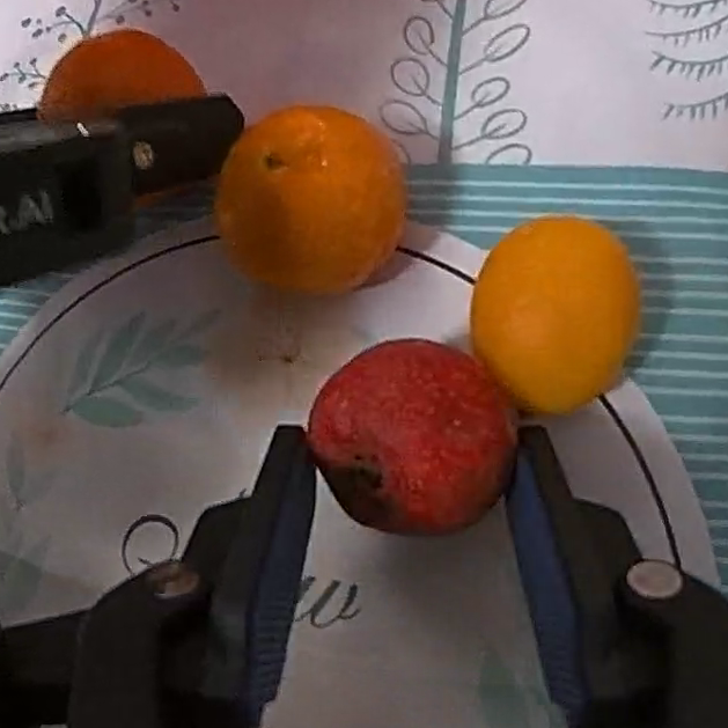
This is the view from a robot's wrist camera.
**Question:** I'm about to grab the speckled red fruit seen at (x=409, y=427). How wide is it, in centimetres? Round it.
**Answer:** Maybe 3 centimetres.

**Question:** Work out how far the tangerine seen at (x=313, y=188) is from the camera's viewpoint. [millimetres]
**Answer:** Maybe 131 millimetres.

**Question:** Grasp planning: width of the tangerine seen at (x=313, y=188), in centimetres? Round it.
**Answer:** Somewhere near 4 centimetres.

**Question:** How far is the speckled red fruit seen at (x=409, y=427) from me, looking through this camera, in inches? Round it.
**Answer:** Close to 4 inches.

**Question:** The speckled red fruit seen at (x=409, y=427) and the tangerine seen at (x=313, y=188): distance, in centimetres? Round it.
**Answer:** Around 5 centimetres.

